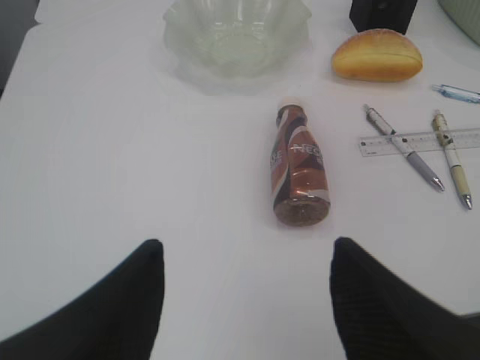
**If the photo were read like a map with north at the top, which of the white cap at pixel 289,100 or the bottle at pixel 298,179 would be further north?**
the white cap

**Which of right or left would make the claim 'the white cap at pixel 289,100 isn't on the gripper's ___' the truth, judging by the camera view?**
left

